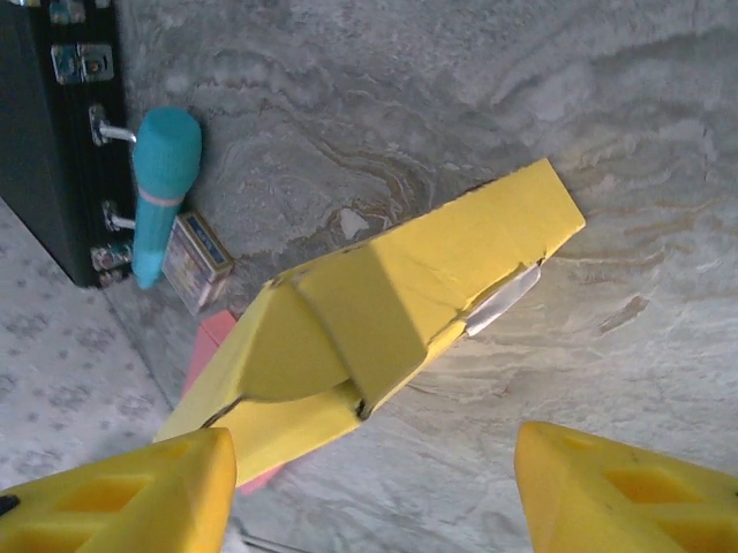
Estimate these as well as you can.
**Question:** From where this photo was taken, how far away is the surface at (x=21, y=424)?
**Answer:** The camera is 58.3 cm from the surface at (x=21, y=424).

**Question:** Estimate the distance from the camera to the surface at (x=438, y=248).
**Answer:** About 12.3 cm.

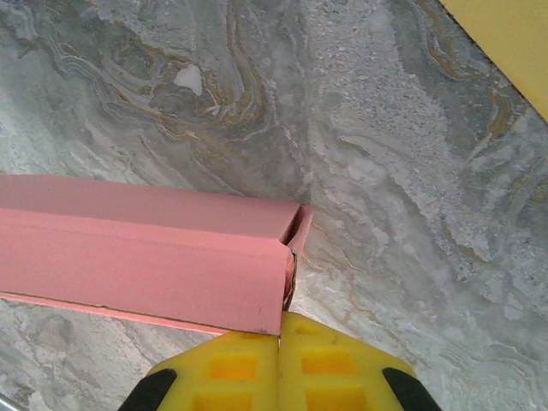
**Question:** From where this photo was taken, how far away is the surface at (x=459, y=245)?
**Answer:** The camera is 20.9 cm from the surface at (x=459, y=245).

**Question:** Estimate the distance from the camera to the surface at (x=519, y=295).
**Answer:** About 20.6 cm.

